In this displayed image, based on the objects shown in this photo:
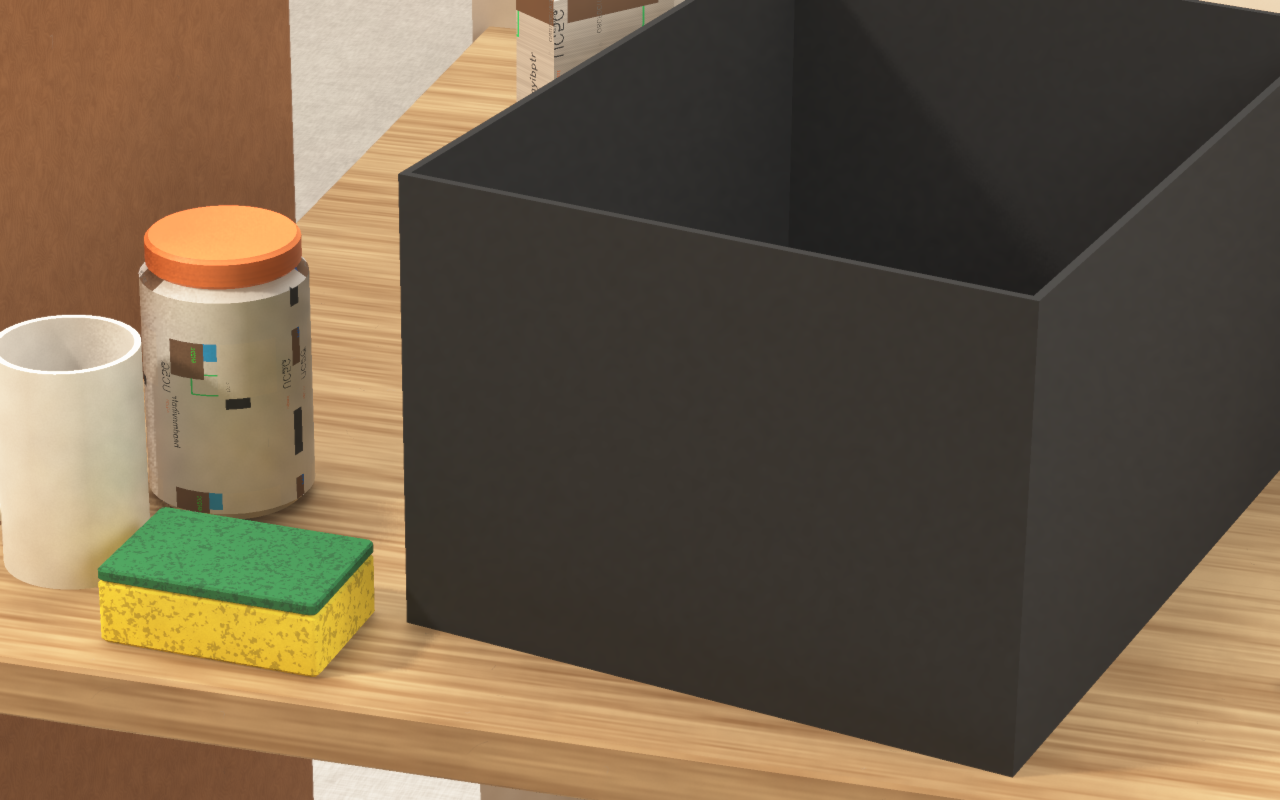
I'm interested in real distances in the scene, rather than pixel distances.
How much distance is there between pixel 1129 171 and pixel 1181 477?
235 millimetres

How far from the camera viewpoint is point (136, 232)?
235.5 cm

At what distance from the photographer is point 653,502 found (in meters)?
1.648

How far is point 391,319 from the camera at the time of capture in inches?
81.22

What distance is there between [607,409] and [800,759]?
172 millimetres

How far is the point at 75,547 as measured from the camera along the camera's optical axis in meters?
1.756

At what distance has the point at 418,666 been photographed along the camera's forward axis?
5.573 ft

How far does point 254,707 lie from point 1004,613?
34.0 centimetres

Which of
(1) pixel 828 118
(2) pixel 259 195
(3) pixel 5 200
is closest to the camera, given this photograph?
(1) pixel 828 118

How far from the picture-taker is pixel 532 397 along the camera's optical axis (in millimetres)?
1657

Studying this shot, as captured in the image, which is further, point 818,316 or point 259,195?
point 259,195

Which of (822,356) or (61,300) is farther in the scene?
(61,300)

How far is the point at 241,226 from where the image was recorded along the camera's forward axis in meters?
1.817

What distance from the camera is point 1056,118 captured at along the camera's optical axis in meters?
1.934

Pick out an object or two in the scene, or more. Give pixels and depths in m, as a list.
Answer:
- jar (227, 361): 1.793 m

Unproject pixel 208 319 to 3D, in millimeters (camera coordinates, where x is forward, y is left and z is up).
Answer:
(1784, 204, 38)

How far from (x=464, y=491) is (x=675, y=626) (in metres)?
0.114

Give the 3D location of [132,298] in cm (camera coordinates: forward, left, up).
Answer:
(236.1, 31.7, 6.3)
